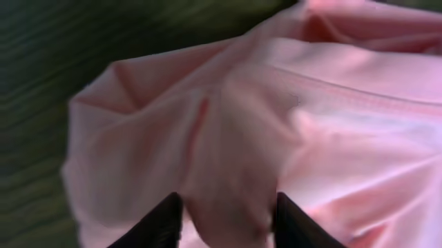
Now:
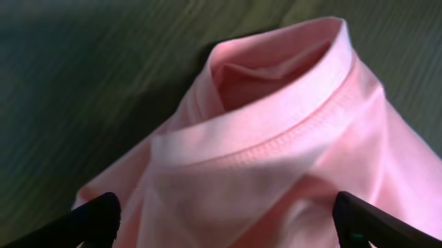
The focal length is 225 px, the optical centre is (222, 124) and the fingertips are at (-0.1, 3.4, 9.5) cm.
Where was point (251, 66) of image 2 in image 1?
[340, 30]
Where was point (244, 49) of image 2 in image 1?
[348, 12]
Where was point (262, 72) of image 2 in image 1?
[347, 40]
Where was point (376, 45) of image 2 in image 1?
out of view
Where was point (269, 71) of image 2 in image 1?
[355, 43]
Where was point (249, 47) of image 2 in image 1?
[354, 12]
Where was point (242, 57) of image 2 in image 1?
[338, 17]
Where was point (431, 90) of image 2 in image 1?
out of view
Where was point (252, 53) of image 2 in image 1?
[352, 18]
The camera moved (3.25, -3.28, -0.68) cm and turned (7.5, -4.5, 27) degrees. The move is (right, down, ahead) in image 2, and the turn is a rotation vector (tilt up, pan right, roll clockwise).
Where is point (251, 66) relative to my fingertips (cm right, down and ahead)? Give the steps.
Same point in image 1: (340, 30)
Lens distortion: small
Without the rotation = (340, 30) rotated by (-7.5, 4.5, -27) degrees = (306, 14)
Parallax in x = 306 − 251 = 55 px
Pixels from centre = 306 − 222 = 84 px
Depth = (focal length × move right − pixels from centre × move ahead) ÷ parallax = (225 × 3.25 − 84 × (-0.68)) ÷ 55 = (731.25 − (-57.12)) ÷ 55 = 788.37 ÷ 55 = 14.3 cm
Right of the camera = (x − centre x) × depth ÷ focal length = (251 − 222) × 14.3 ÷ 225 = 1.8 cm
Down from the camera = (y − centre y) × depth ÷ focal length = (66 − 124) × 14.3 ÷ 225 = -3.7 cm
From the fingertips = (right, down, depth) − fingertips = (1.8, -3.7, 14.3) − (-0.1, 3.4, 9.5) = (1.9, -7.1, 4.8) cm
Between the fingers? no
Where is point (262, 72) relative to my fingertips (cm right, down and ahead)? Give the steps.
Same point in image 1: (347, 40)
Lens distortion: small
Without the rotation = (347, 40) rotated by (-7.5, 4.5, -27) degrees = (318, 19)
Parallax in x = 318 − 262 = 56 px
Pixels from centre = 318 − 222 = 96 px
Depth = (focal length × move right − pixels from centre × move ahead) ÷ parallax = (225 × 3.25 − 96 × (-0.68)) ÷ 56 = (731.25 − (-65.28)) ÷ 56 = 796.53 ÷ 56 = 14.2 cm
Right of the camera = (x − centre x) × depth ÷ focal length = (262 − 222) × 14.2 ÷ 225 = 2.5 cm
Down from the camera = (y − centre y) × depth ÷ focal length = (72 − 124) × 14.2 ÷ 225 = -3.3 cm
From the fingertips = (right, down, depth) − fingertips = (2.5, -3.3, 14.2) − (-0.1, 3.4, 9.5) = (2.6, -6.7, 4.7) cm
Between the fingers? no
